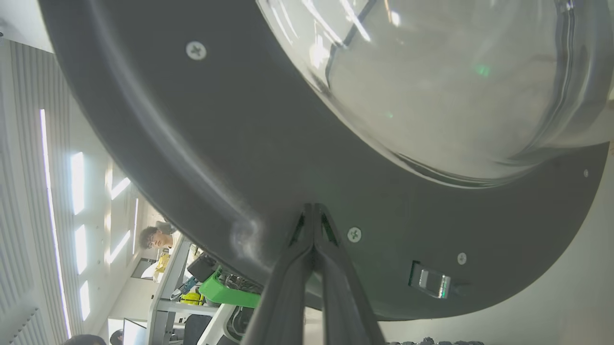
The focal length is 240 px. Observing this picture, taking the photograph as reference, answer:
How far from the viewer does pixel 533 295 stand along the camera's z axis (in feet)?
1.42

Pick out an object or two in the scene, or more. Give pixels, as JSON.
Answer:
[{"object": "person", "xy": [153, 237]}]
